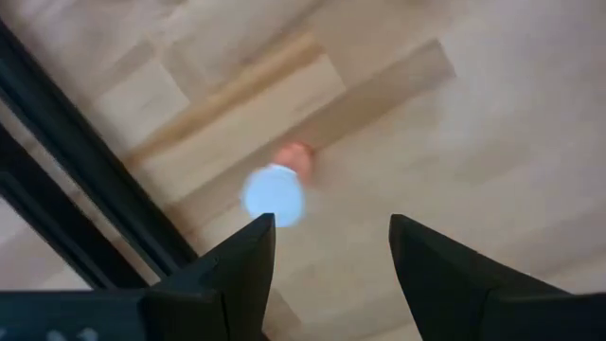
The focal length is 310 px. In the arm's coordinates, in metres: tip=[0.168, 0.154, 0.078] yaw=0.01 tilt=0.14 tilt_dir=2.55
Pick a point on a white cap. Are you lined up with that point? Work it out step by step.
White cap: pixel (276, 192)
Going straight down, the gripper lands at: (338, 168)
Gap right in the image ≈ -0.025 m
Gap up in the image ≈ 0.004 m
Image right, in the arm's axes = (cos(yaw), sin(yaw)) = (cos(0.01), sin(0.01)) = (1.000, 0.010)
Image up, in the arm's axes = (-sin(yaw), cos(yaw)) = (-0.010, 1.000)
Move = gap right × image right + gap up × image up = -0.025 × (1.000, 0.010) + 0.004 × (-0.010, 1.000) = (-0.025, 0.004) m
New position = tip + move = (0.168, 0.154) + (-0.025, 0.004) = (0.143, 0.158) m
Distance to move = √((-0.025)² + 0.004²) = 0.025 m
Lined up (within 0.02 m)? 0.025 ≥ 0.02, so no
